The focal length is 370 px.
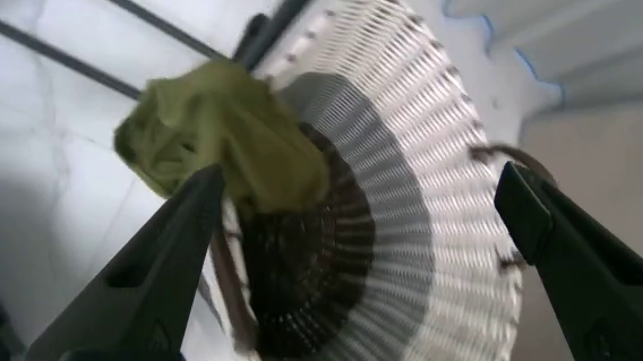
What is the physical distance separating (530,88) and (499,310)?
3.473ft

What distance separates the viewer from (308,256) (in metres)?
0.756

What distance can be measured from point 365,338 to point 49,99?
63.8cm

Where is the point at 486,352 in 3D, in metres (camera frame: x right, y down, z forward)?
(0.188, 0.196, 0.406)

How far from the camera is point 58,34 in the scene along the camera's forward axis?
1.995 feet

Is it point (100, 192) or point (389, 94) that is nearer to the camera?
point (389, 94)

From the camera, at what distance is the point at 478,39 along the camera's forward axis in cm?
109.3

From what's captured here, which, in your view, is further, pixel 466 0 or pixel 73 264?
pixel 466 0

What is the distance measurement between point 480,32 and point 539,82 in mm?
320

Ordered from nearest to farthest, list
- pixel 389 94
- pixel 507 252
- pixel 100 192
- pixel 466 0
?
pixel 507 252
pixel 389 94
pixel 100 192
pixel 466 0

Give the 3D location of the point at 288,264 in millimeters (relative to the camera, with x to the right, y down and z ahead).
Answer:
(-68, 171, 754)

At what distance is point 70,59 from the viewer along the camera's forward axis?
61.5 cm

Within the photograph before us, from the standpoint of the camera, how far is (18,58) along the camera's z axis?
0.582 metres

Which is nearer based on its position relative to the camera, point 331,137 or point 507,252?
point 507,252

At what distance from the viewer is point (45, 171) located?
23.39 inches

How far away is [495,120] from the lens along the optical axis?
1.122 metres

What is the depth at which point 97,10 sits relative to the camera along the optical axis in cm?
63.9

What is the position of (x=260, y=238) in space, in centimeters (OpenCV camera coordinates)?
(-12.2, 11.7, 74.8)

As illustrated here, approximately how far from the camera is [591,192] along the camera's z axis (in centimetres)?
89.8

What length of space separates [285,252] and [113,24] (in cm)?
52.3

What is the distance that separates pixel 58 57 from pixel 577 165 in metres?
1.173

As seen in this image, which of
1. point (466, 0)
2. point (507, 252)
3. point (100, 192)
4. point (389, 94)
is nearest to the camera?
point (507, 252)

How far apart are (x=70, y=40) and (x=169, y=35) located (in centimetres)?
15.6
